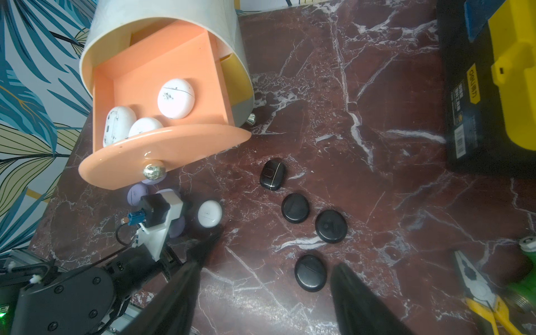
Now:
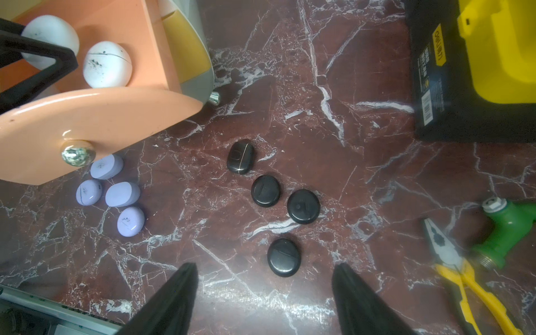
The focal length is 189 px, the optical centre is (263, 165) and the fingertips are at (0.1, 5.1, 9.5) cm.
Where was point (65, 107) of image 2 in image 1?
[157, 139]
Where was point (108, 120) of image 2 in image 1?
[181, 147]
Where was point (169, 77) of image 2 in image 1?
[227, 112]
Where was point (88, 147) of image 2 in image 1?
[161, 165]
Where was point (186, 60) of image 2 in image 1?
[233, 90]
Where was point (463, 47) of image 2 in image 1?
[497, 93]
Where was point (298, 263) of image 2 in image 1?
[324, 280]
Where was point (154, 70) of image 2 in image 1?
[214, 103]
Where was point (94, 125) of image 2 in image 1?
[170, 149]
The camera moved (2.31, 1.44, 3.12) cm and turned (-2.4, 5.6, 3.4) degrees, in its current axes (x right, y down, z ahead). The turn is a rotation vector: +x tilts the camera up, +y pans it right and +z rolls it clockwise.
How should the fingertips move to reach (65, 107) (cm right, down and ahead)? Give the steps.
Same point in image 1: (157, 139)
Lens distortion: small
Without the rotation = (157, 139) rotated by (2.4, -5.6, -3.4) degrees = (129, 136)
Disparity in x = 129 - 65 = 64 px
Pixels from centre = 129 - 263 = -134 px
Depth = (focal length * move right - pixels from centre * move ahead) / disparity = (189 * 2.31 - (-134) * 3.12) / 64 = (436.59 - (-418.08)) / 64 = 854.67 / 64 = 13.4 cm
Right of the camera ~ -14.1 cm
Down from the camera ~ -3.8 cm
Offset = (right, down, depth) - fingertips = (-14.1, -3.8, 13.4) - (0.1, 5.1, 9.5) = (-14.2, -8.9, 3.9) cm
Is that point where the fingertips would close? no
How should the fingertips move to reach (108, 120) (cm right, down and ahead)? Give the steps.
Same point in image 1: (181, 147)
Lens distortion: small
Without the rotation = (181, 147) rotated by (2.4, -5.6, -3.4) degrees = (156, 144)
Disparity in x = 156 - 108 = 48 px
Pixels from centre = 156 - 263 = -107 px
Depth = (focal length * move right - pixels from centre * move ahead) / disparity = (189 * 2.31 - (-107) * 3.12) / 48 = (436.59 - (-333.84)) / 48 = 770.43 / 48 = 16.1 cm
Right of the camera ~ -13.2 cm
Down from the camera ~ -3.6 cm
Offset = (right, down, depth) - fingertips = (-13.2, -3.6, 16.1) - (0.1, 5.1, 9.5) = (-13.3, -8.7, 6.6) cm
Is that point where the fingertips would close? no
